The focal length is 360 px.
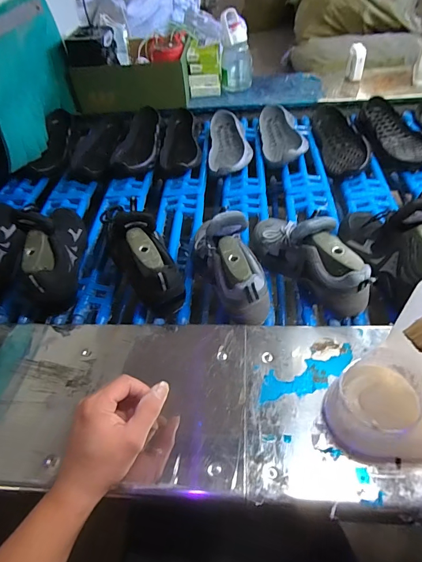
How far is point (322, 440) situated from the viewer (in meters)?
0.417

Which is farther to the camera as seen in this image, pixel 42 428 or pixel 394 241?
pixel 394 241

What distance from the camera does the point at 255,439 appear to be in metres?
0.421

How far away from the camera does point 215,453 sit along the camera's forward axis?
416 mm

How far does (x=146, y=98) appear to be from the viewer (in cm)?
104.8

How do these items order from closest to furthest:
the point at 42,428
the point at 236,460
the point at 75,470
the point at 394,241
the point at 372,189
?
the point at 75,470 → the point at 236,460 → the point at 42,428 → the point at 394,241 → the point at 372,189

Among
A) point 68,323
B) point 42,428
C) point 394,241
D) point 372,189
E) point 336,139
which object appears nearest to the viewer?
point 42,428

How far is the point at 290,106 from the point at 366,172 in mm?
343

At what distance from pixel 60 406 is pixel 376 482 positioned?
1.273 ft

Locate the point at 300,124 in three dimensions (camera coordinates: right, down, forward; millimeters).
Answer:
(251, -439, 1008)

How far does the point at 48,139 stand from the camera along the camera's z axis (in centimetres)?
96.8

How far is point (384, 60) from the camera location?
2270 mm

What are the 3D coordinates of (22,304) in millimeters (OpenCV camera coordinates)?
(-335, 42, 635)

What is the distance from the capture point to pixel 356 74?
1.074 metres

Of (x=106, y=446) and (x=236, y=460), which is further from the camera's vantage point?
(x=236, y=460)

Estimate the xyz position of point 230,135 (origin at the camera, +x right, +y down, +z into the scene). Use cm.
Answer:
(5.2, -39.3, 97.0)

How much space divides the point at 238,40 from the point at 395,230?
0.810 m

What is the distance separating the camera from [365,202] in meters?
0.775

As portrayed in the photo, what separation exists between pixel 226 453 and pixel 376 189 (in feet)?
2.188

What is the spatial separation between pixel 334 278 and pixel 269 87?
853 mm

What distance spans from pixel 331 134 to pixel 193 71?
17.99 inches

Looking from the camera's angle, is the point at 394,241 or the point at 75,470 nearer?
the point at 75,470

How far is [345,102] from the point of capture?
3.411 feet
